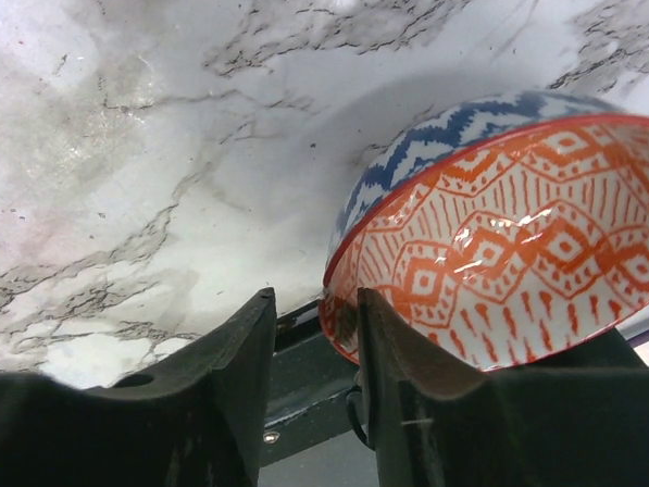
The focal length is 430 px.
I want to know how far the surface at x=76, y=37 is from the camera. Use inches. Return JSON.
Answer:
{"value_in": 4.4}
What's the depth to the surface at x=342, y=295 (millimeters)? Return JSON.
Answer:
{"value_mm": 140}
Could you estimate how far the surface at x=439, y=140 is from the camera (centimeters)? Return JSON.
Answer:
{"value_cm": 10.0}
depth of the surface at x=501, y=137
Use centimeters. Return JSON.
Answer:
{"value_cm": 9.0}
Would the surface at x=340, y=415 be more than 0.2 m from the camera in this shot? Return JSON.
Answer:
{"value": true}
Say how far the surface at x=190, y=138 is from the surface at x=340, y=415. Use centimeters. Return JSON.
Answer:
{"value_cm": 22.5}
